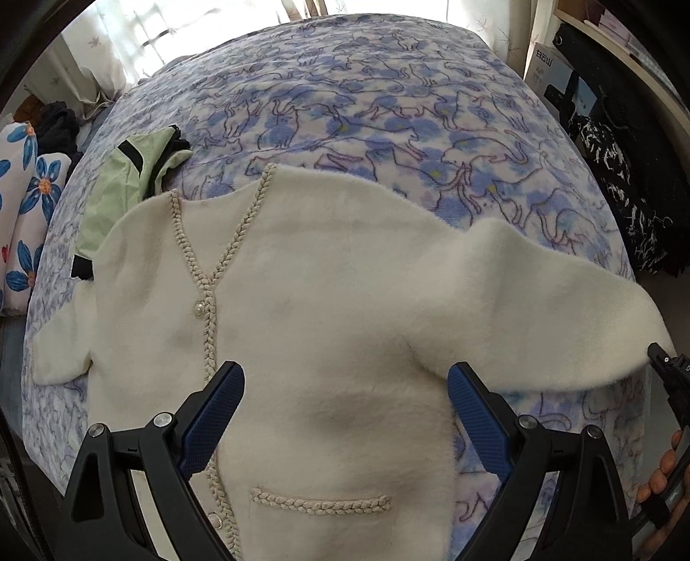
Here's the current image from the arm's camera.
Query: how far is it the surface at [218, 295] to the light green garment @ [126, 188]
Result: I'd say 32.5 centimeters.
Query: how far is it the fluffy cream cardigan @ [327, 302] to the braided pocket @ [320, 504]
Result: I'd say 19.5 centimeters.
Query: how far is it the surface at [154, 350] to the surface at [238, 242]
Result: I'd say 16.8 centimeters.
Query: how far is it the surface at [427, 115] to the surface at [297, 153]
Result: I'd say 20.7 centimeters.
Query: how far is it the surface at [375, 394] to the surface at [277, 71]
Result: I'd say 64.4 centimeters.
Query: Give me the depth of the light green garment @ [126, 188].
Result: The depth is 34.6 centimeters.
